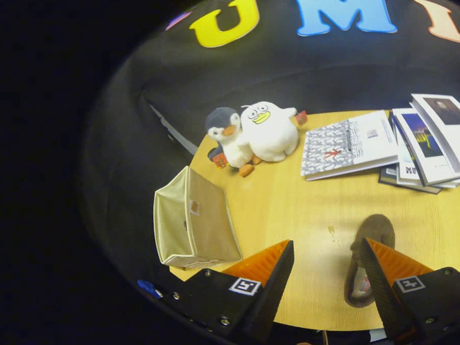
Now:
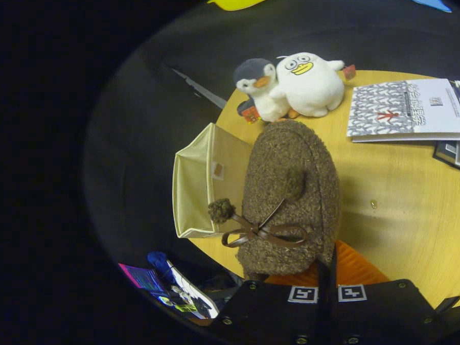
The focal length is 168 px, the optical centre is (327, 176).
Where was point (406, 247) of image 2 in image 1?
hidden
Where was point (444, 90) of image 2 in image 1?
[380, 121]
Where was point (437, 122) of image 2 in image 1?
[372, 152]
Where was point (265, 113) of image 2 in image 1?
[232, 159]
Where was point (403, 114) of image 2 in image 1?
[344, 150]
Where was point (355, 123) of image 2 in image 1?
[307, 164]
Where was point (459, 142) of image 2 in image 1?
[397, 164]
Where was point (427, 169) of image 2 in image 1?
[374, 194]
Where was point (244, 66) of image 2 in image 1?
[214, 115]
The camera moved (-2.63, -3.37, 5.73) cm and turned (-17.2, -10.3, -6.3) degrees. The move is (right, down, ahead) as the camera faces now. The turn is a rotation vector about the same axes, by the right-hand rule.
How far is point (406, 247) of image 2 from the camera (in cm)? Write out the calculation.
Same point in image 1: hidden, so can't triangulate
Depth ~ 28.8 cm
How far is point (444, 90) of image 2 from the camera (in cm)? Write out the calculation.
Same point in image 1: (380, 121)
Lens distortion: too large to triangulate
Depth ~ 24.2 cm
